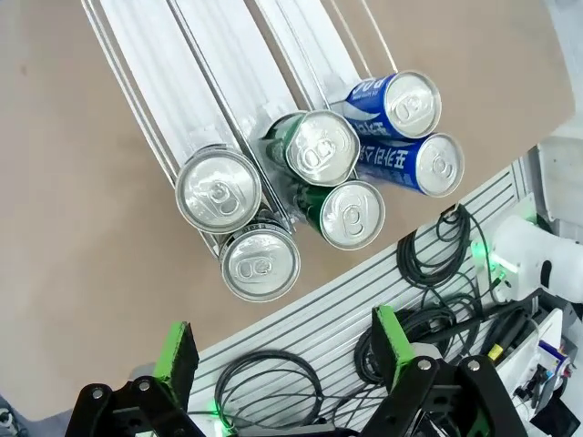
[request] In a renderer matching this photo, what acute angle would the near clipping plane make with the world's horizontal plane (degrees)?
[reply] 20
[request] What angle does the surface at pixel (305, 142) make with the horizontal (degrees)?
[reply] 11
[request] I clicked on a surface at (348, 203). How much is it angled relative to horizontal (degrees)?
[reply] 3
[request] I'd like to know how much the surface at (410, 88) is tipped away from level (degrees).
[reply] 8
